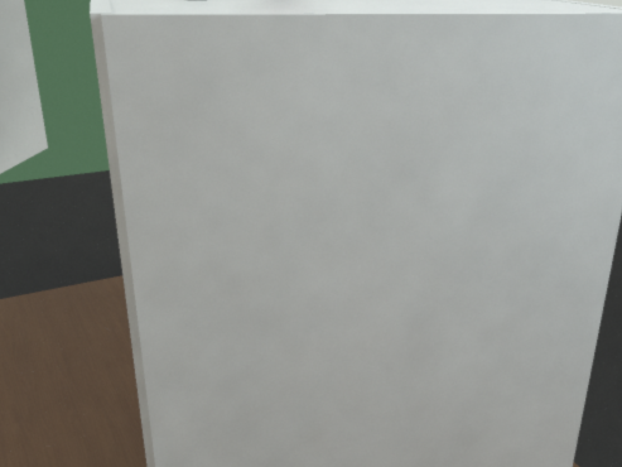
For the spot at (526, 460) versus the spot at (88, 451), closer to the camera is the spot at (526, 460).
In camera coordinates, the spot at (220, 171) has a depth of 39.5 centimetres.
Along the camera's viewing axis, the spot at (553, 130) is 44.4 centimetres out.
